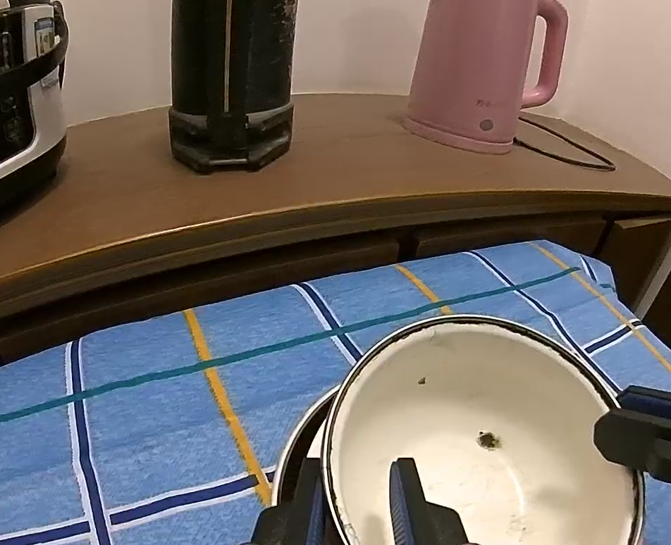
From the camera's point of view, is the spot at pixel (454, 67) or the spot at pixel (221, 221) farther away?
The spot at pixel (454, 67).
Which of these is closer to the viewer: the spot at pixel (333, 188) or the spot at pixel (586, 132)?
The spot at pixel (333, 188).
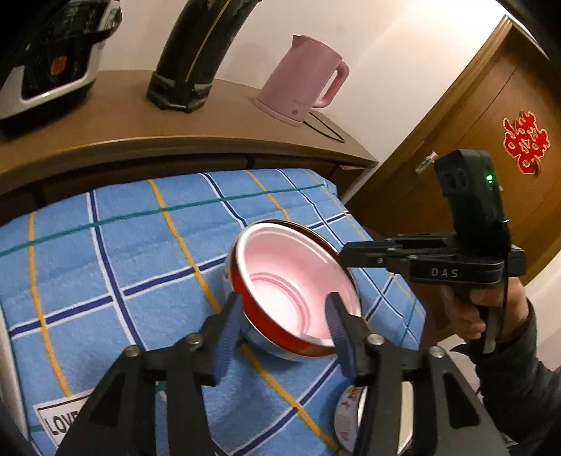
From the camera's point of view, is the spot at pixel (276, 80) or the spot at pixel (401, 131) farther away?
The spot at pixel (401, 131).
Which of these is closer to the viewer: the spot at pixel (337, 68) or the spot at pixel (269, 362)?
The spot at pixel (269, 362).
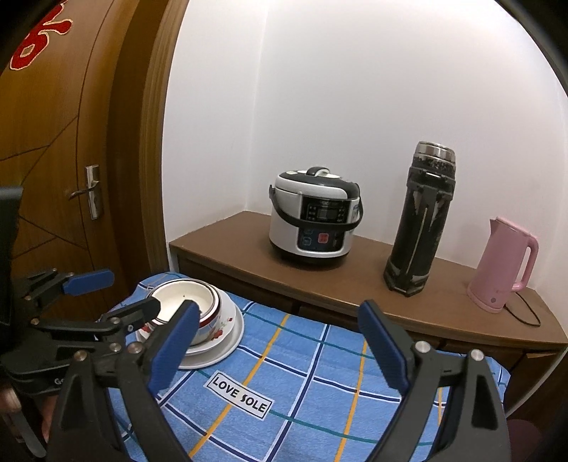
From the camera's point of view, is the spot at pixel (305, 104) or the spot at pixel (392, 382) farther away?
The spot at pixel (305, 104).
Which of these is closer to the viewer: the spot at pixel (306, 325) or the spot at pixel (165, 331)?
The spot at pixel (165, 331).
